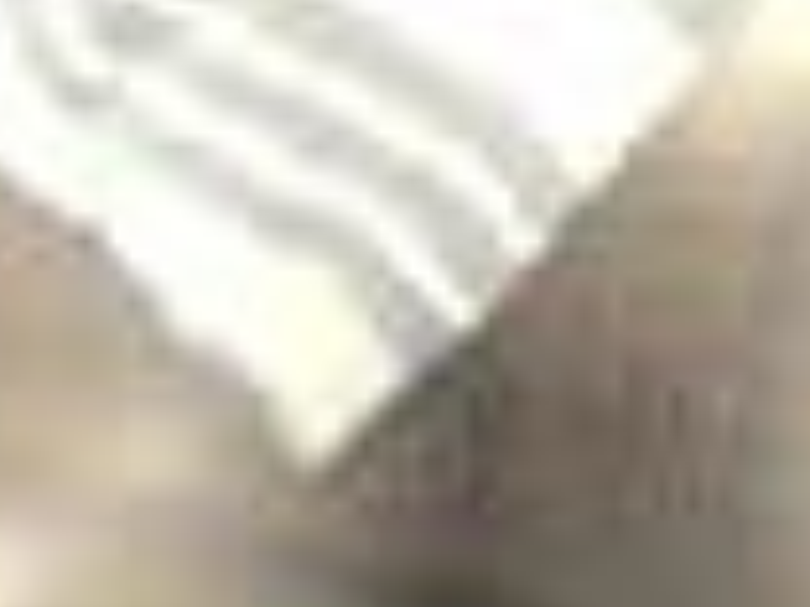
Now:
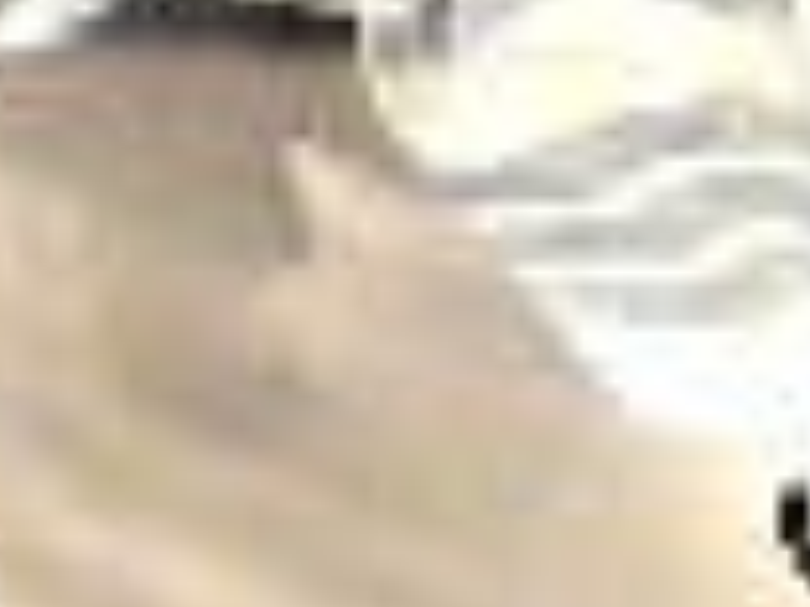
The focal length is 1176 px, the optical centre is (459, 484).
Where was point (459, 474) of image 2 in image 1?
out of view
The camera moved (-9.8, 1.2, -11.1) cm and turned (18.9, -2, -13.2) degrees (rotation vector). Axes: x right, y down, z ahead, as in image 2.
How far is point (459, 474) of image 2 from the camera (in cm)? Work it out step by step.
Match in image 1: out of view, so can't triangulate
Depth ≈ 34.0 cm
